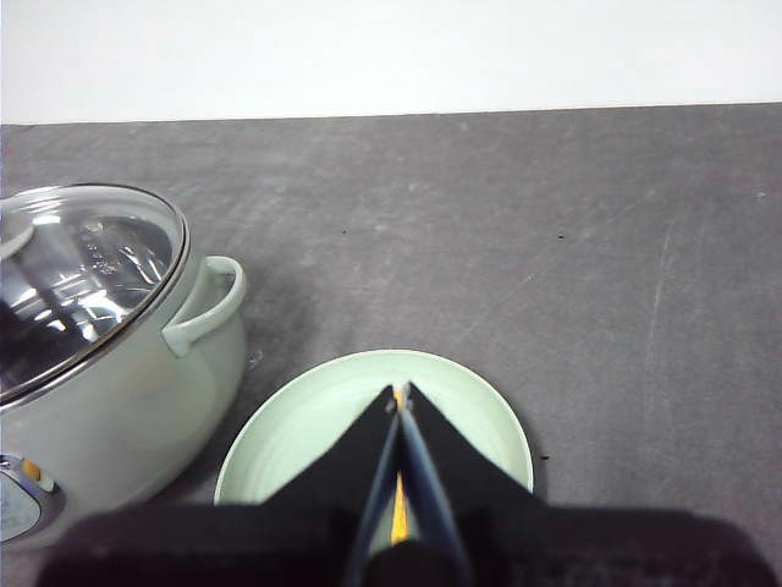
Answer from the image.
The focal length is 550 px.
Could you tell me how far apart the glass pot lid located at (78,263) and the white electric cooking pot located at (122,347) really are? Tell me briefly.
Looks like 0.177 meters.
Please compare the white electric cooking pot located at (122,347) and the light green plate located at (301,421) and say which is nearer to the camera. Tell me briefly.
Looks like the white electric cooking pot.
